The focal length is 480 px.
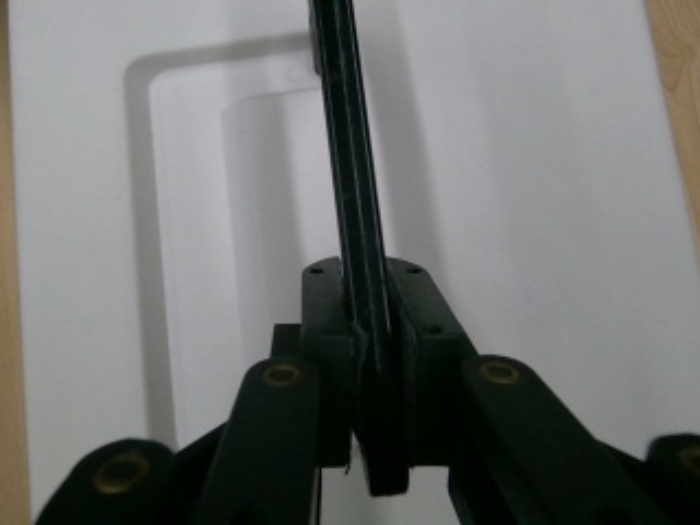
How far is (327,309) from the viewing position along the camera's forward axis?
85mm

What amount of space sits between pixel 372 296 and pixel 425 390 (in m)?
0.019

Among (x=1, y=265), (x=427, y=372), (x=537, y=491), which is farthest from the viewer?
(x=1, y=265)

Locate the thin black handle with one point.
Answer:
(351, 165)

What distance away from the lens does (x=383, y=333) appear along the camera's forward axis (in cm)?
8.4

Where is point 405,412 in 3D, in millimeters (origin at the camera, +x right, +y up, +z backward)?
(9, -25, -79)

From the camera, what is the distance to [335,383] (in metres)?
0.076

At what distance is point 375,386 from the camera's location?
0.270ft

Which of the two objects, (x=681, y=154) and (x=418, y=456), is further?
(x=681, y=154)

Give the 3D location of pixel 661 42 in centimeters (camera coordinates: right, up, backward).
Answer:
(18.0, 12.7, -28.5)

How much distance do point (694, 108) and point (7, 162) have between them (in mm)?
403

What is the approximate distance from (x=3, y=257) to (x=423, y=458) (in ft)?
0.949

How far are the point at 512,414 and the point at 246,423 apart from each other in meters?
0.034

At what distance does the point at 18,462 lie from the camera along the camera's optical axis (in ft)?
0.829

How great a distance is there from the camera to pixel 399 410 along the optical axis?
0.081 m

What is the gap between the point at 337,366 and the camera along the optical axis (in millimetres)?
76

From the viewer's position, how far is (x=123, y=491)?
51mm

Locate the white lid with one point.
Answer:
(534,165)

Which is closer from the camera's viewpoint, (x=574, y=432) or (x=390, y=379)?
(x=574, y=432)
